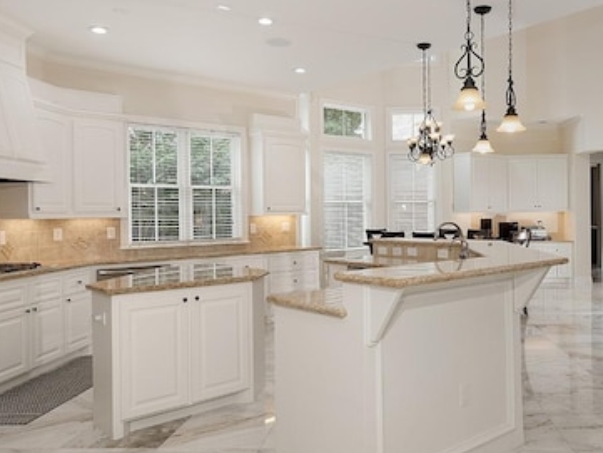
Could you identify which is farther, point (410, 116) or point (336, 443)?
point (410, 116)

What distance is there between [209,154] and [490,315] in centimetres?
491

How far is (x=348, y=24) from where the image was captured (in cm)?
512

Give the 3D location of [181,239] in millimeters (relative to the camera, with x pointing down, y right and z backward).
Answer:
(159, -1450, -6948)

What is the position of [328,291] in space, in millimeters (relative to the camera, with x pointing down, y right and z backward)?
(331, 138, -2918)

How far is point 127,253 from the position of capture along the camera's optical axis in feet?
21.4

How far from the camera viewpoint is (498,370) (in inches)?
120

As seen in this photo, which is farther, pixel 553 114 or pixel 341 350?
pixel 553 114

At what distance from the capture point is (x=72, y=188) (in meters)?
5.83

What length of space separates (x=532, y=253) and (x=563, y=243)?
7.66 metres

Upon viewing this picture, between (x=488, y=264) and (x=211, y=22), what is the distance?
11.4 feet

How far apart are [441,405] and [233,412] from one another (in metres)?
1.64

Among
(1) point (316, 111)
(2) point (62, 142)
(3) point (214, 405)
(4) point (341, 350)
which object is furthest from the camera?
(1) point (316, 111)

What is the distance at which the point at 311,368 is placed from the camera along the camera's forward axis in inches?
106

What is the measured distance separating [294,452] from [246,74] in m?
5.08

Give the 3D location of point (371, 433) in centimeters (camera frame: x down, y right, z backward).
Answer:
(88, 30, -245)

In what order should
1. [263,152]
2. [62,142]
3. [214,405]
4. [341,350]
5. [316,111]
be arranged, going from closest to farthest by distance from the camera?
1. [341,350]
2. [214,405]
3. [62,142]
4. [263,152]
5. [316,111]

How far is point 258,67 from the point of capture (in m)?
6.60

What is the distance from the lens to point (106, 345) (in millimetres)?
3411

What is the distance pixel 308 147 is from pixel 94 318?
551cm

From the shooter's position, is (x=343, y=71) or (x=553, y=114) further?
(x=553, y=114)

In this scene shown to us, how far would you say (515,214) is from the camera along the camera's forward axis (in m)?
10.9

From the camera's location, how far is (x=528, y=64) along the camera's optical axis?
1049 centimetres
